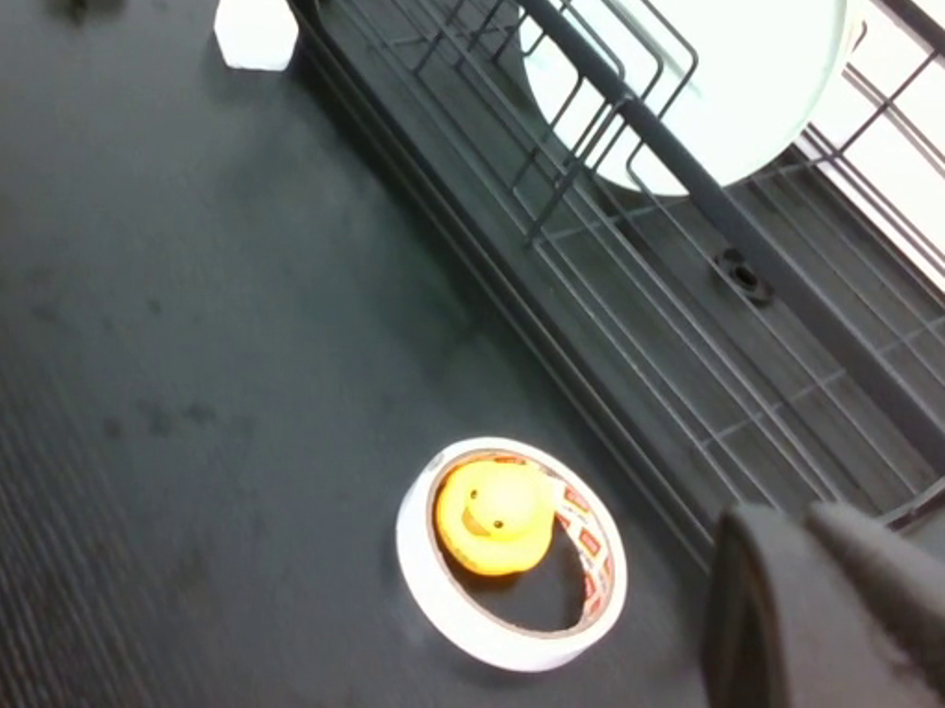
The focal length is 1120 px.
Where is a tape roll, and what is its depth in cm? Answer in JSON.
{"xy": [493, 642], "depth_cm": 42.9}
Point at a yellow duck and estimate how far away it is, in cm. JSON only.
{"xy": [493, 508], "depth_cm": 44.0}
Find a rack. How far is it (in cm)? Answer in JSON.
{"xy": [745, 336], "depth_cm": 60.1}
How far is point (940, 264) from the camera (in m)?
0.708
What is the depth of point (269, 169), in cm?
56.0
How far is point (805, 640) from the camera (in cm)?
8.9
